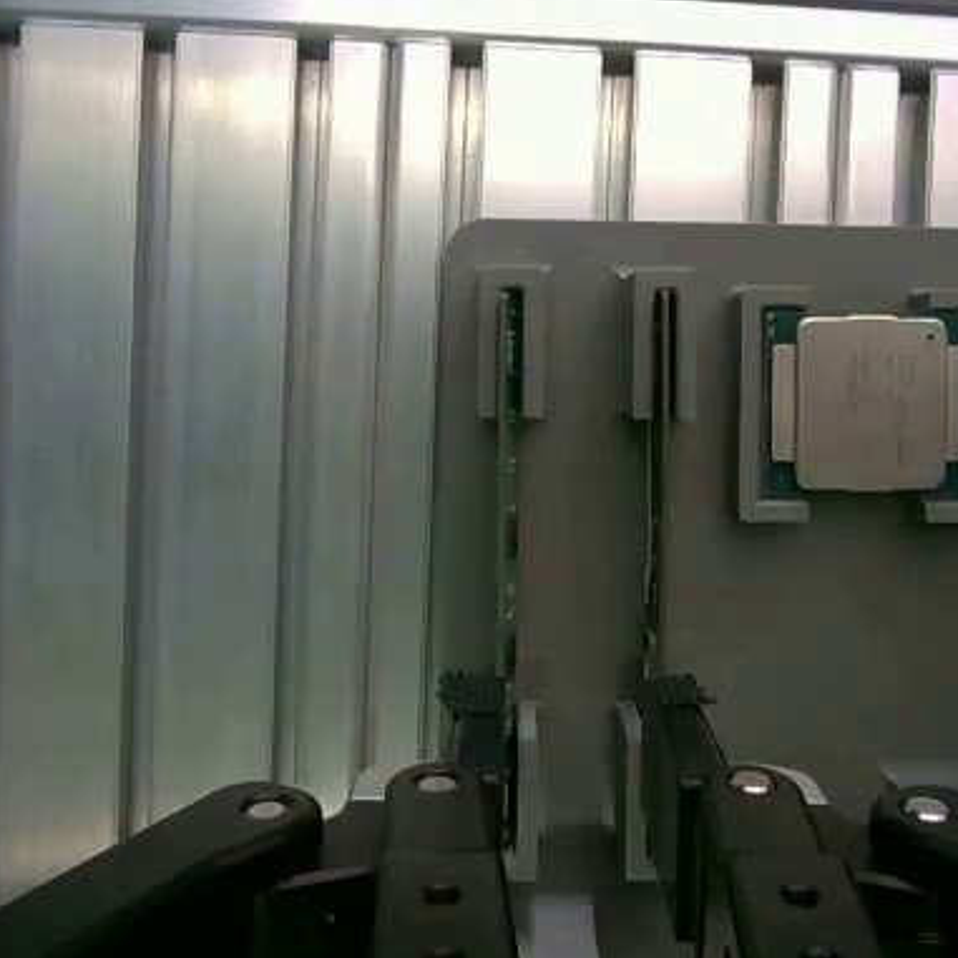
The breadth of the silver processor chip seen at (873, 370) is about 3.8 cm.
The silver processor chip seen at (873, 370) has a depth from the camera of 24.3 cm.
